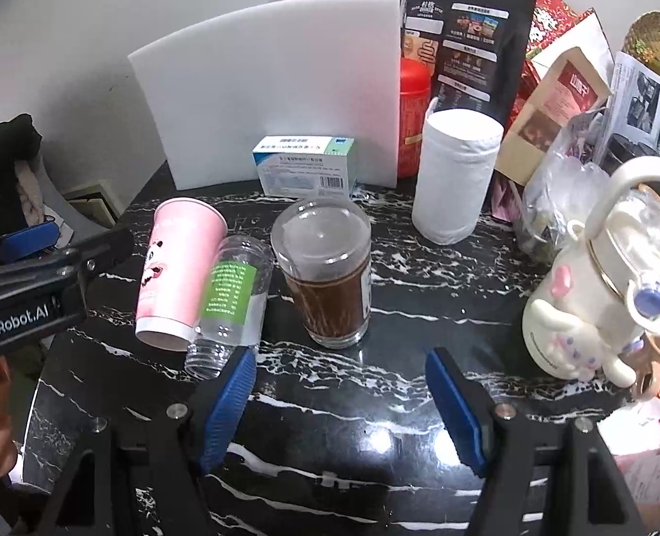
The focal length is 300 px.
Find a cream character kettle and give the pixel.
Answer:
(602, 304)

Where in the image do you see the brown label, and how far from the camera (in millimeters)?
(327, 309), 194 millimeters

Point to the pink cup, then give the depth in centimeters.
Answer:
[178,256], 24.8 centimeters

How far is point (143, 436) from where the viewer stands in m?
0.065

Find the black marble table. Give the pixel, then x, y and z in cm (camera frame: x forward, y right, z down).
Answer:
(342, 443), at (20.1, 0.8, 13.7)

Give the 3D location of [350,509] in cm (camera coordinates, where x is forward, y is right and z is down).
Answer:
(16.7, 1.3, 18.1)

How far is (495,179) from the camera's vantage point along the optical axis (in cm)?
31.4

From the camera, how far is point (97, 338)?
0.279 metres

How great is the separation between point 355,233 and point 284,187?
0.233 meters

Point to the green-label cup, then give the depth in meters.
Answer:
(230, 300), 0.226 meters

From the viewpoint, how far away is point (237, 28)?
231 millimetres

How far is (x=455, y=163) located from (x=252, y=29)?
0.836 feet

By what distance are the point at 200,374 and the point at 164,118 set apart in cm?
35.6

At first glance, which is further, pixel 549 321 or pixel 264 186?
pixel 264 186

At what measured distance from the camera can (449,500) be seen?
15.9 centimetres

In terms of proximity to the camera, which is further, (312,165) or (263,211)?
(263,211)

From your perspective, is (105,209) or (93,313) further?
(105,209)

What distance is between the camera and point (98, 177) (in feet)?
2.450

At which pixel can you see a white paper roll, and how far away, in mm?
[455, 175], 240 mm

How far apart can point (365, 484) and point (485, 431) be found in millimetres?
164

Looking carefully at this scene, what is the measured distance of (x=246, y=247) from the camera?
26.2cm

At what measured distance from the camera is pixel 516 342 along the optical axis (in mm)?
231

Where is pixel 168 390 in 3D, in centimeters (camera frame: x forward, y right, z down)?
(23.8, -15.7, 11.8)
